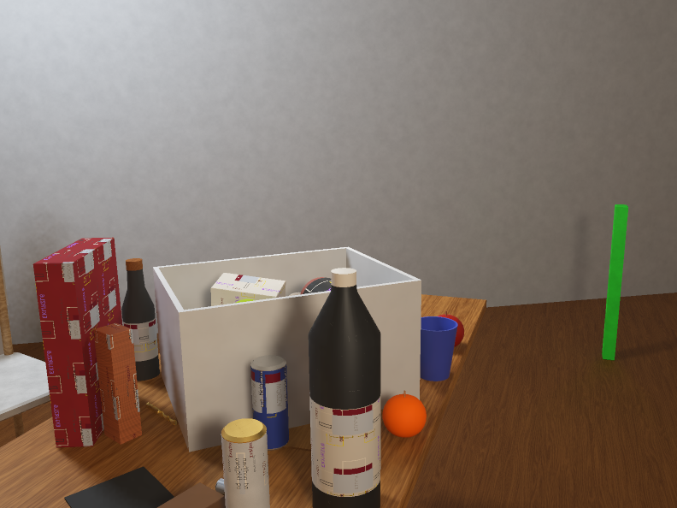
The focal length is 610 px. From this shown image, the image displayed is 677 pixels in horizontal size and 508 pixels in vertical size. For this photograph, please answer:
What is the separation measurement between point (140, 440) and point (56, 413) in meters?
0.130

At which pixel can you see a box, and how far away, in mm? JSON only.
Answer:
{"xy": [118, 382], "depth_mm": 922}

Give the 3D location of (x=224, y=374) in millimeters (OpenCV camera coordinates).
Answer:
(-171, 181, 916)

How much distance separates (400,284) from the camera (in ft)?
3.307

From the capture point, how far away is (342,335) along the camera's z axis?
0.700m

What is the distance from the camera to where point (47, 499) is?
808mm

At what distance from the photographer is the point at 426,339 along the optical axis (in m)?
1.127

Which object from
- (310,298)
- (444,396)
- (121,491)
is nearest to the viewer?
(121,491)

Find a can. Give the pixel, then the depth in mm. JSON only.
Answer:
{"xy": [271, 398], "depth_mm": 891}

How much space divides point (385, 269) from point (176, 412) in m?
0.441

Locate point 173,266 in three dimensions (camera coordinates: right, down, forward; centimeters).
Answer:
(-31.0, 2.4, 114.4)

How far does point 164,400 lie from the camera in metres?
1.086

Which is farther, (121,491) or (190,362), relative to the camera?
(190,362)

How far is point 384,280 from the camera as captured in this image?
1.132 m

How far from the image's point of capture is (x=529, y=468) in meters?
2.163

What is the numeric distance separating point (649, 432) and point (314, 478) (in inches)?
82.67

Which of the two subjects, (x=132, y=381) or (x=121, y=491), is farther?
(x=132, y=381)

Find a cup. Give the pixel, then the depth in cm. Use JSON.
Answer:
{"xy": [437, 347], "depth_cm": 112.6}

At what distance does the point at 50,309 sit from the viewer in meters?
0.886

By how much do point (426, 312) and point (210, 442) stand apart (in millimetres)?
765
